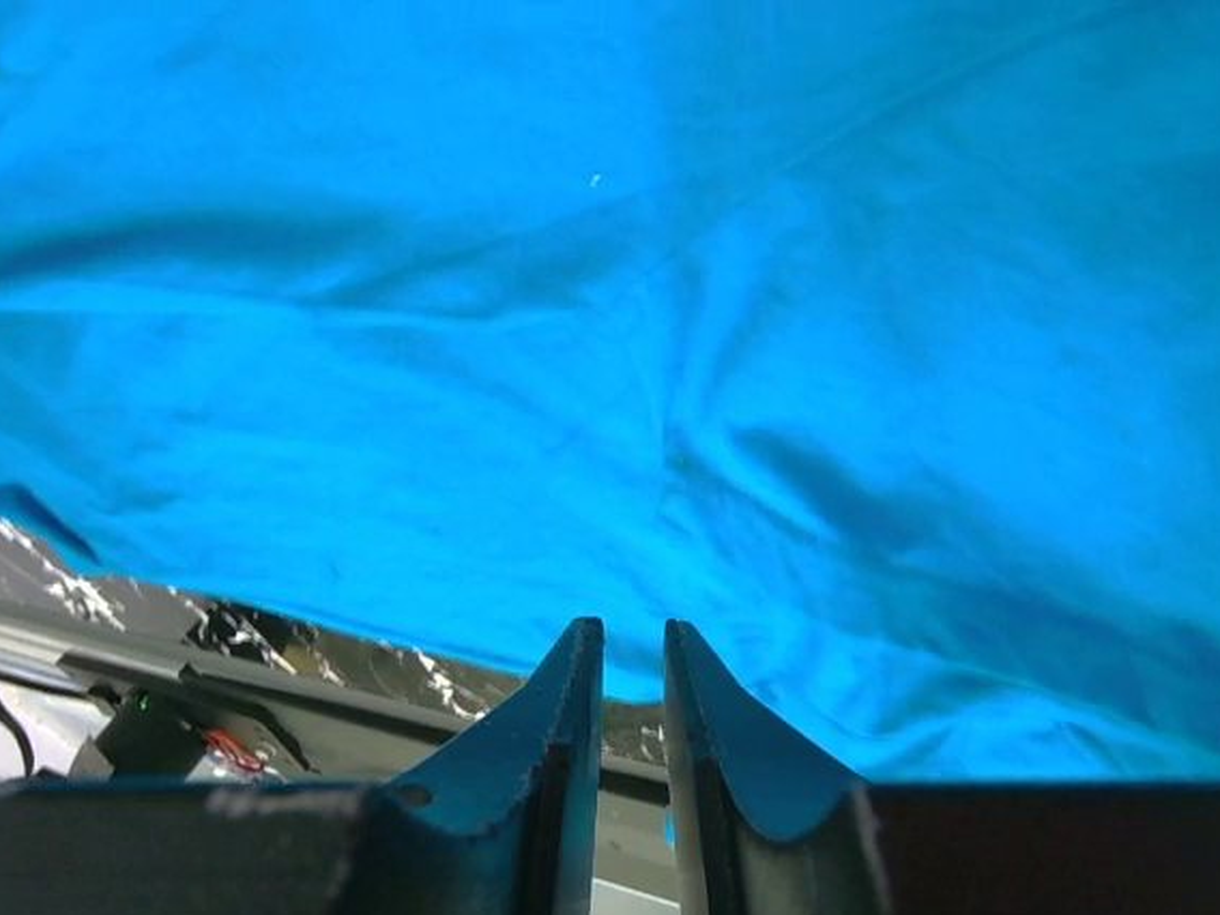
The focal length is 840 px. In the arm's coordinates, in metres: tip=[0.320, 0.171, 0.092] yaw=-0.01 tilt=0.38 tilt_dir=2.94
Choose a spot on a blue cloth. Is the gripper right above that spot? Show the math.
Blue cloth: at (858, 338)
Going straight down, the gripper lands at: (752, 388)
Error right in the picture ≈ 0.023 m
Error up in the picture ≈ 0.021 m
Picture right, in the arm's axes = (cos(yaw), sin(yaw)) = (cos(-0.01), sin(-0.01)) = (1.000, -0.010)
Picture up, in the arm's axes = (-sin(yaw), cos(yaw)) = (0.010, 1.000)
Move = error right · picture right + error up · picture up = 0.023 · (1.000, -0.010) + 0.021 · (0.010, 1.000) = (0.023, 0.021) m
Target = tip + move = (0.320, 0.171) + (0.023, 0.021) = (0.343, 0.192) m
Distance to move = √(0.023² + 0.021²) = 0.031 m
Lined up (within 0.02 m)? 0.031 ≥ 0.02, so no
